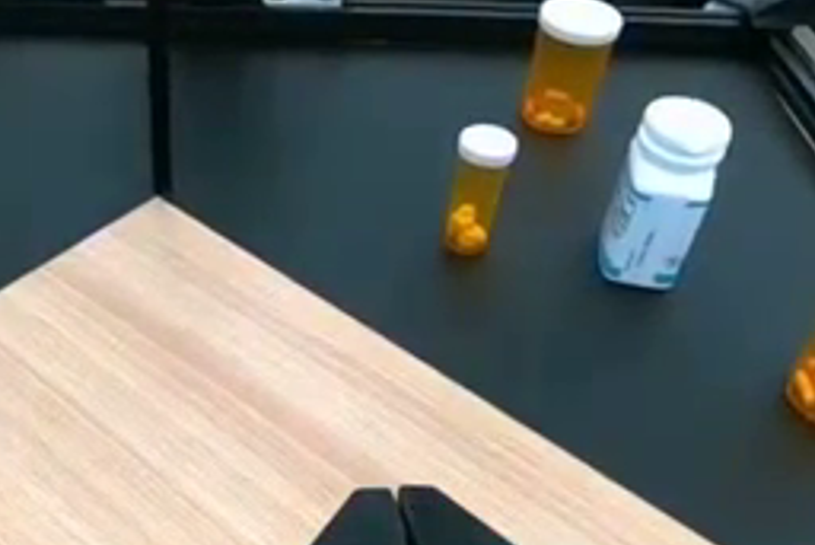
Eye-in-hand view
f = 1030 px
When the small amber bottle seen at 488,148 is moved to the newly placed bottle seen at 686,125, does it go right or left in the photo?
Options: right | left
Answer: right
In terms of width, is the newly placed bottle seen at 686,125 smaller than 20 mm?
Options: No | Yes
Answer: No
